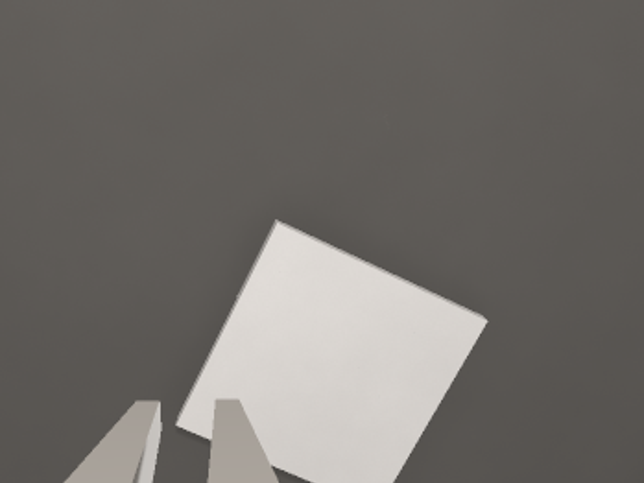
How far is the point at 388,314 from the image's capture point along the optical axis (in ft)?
0.808

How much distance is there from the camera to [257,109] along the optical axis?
0.229 metres

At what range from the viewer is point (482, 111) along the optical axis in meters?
0.240

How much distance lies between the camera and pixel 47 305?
0.771 ft

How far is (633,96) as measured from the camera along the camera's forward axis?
0.806ft

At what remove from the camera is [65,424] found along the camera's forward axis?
0.246 m

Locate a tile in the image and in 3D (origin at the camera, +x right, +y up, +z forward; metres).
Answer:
[333, 364], at (0.003, -0.044, 0.248)

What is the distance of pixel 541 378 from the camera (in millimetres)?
267
